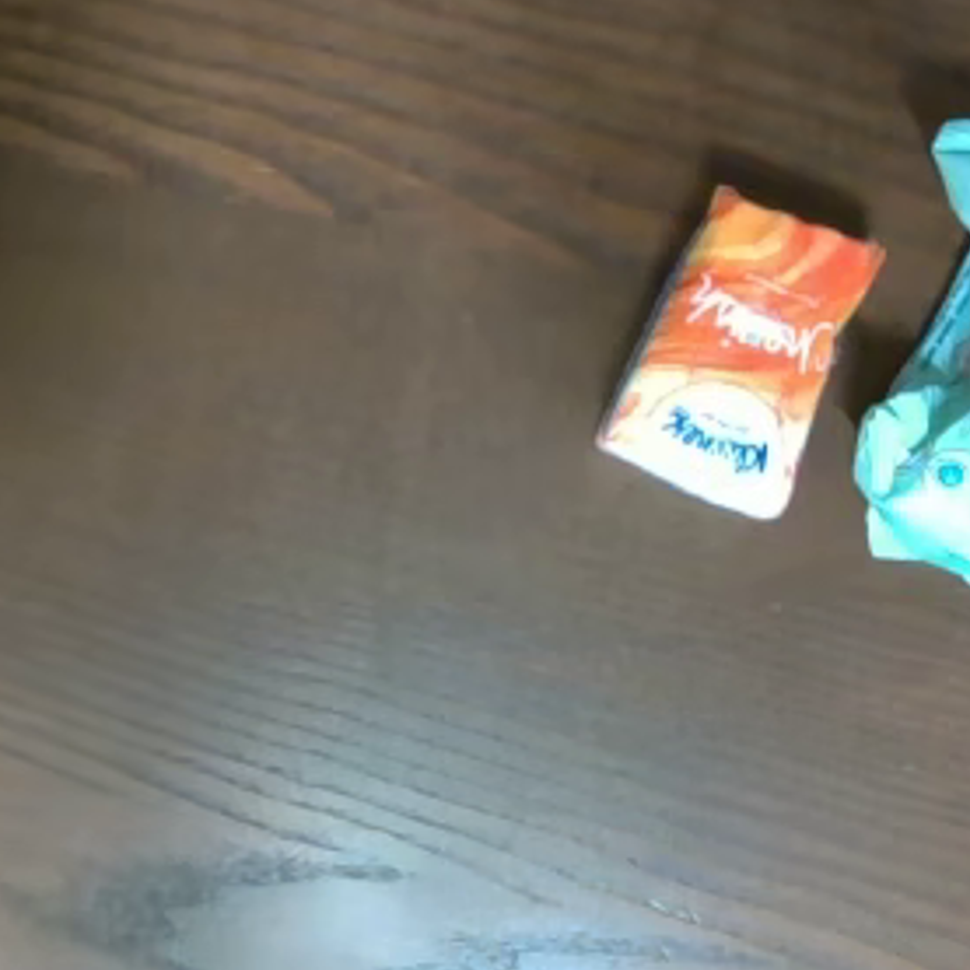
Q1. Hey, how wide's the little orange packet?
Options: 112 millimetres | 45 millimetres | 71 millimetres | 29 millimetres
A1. 45 millimetres

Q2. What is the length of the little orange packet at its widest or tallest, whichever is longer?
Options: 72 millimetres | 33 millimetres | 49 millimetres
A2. 72 millimetres

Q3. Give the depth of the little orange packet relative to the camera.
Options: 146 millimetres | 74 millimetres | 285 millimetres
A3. 285 millimetres

